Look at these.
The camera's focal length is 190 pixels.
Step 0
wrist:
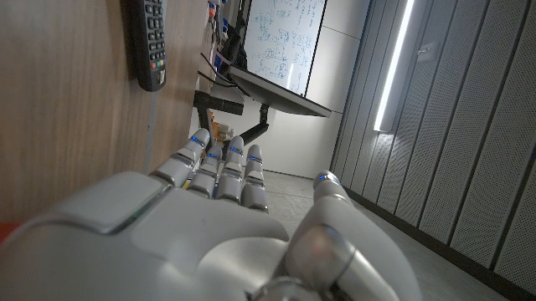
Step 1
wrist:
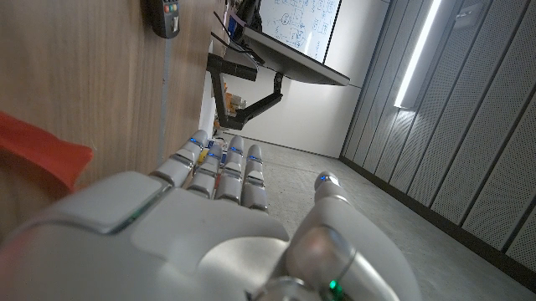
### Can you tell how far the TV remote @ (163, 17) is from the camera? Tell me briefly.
Somewhere near 191 millimeters.

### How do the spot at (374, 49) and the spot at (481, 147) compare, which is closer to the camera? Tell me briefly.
The closer one is the spot at (481, 147).

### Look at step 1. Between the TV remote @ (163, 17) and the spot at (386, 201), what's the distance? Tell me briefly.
Roughly 1755 millimeters in a straight line.

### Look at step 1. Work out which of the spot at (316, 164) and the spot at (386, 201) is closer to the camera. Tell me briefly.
That would be the spot at (386, 201).

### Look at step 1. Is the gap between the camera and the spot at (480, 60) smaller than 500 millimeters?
no

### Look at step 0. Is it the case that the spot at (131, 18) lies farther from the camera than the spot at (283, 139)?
no

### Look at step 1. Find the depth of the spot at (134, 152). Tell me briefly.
Depth: 226 millimeters.

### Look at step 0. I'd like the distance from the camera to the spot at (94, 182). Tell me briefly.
Approximately 171 millimeters.

